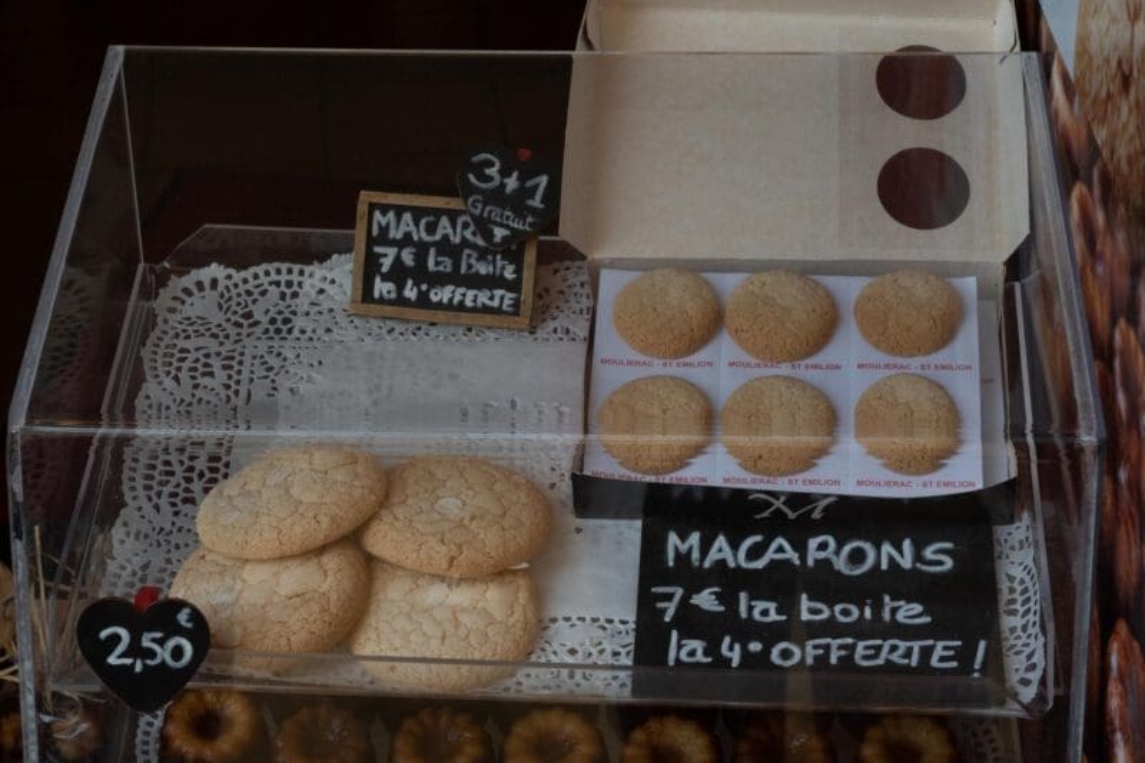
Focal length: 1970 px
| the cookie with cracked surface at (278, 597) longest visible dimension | 3 inches |
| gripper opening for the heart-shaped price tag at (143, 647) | 2 inches |
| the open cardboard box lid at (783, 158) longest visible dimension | 9 inches |
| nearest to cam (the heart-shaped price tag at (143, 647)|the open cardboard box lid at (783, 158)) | the heart-shaped price tag |
